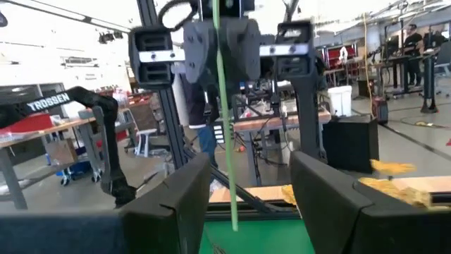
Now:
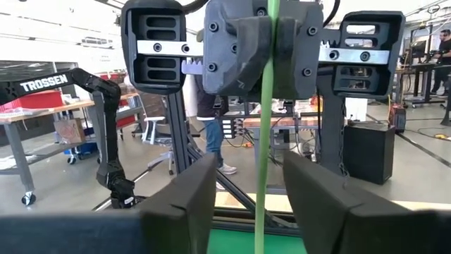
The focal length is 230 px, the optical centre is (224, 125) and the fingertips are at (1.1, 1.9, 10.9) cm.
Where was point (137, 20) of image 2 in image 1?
[138, 41]
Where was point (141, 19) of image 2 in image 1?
[141, 40]
